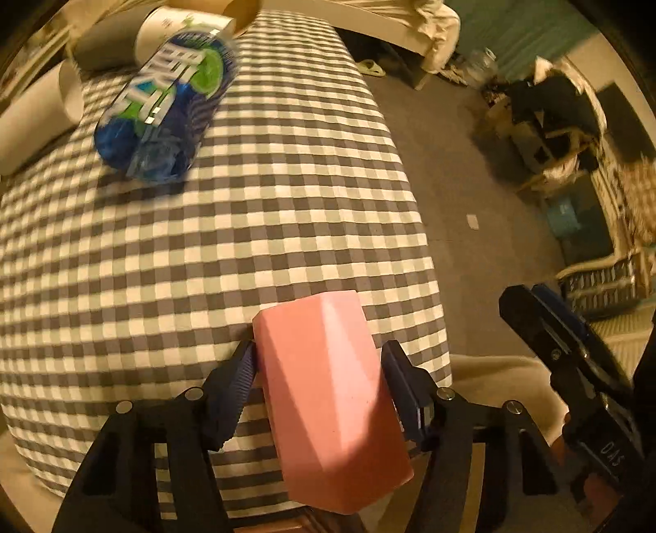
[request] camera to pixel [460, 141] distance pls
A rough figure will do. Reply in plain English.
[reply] The camera is 110cm from pixel [460, 141].
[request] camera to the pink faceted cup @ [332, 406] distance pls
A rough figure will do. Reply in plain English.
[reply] The camera is 9cm from the pink faceted cup @ [332, 406].
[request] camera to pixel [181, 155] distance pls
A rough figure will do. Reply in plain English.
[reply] The camera is 11cm from pixel [181, 155].
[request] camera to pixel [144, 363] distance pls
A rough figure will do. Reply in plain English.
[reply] The camera is 11cm from pixel [144, 363].
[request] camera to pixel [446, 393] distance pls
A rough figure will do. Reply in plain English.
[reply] The camera is 7cm from pixel [446, 393].
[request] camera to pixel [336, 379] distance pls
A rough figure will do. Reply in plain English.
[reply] The camera is 9cm from pixel [336, 379].
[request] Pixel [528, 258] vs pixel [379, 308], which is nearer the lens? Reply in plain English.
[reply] Pixel [379, 308] is closest.
